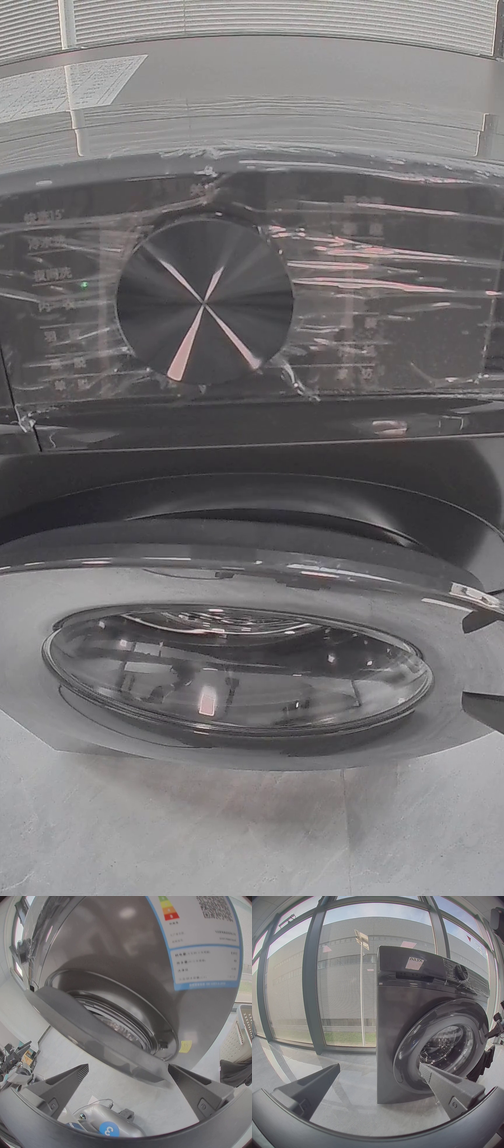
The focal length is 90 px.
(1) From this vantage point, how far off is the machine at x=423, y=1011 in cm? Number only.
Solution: 24.2
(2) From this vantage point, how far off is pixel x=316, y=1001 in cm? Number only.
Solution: 83.7
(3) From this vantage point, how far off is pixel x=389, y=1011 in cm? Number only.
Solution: 24.3
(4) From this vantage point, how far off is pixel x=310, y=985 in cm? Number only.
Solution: 71.5
